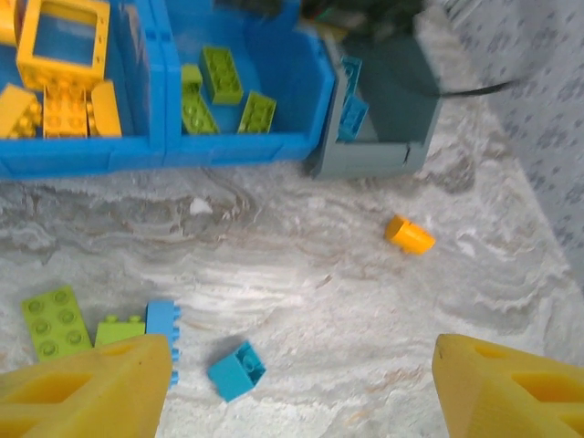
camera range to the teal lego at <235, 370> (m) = 0.28
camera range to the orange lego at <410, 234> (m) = 0.41
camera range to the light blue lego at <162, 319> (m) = 0.27
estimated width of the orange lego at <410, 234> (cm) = 4
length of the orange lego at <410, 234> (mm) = 55
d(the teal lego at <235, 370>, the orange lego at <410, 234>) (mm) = 244
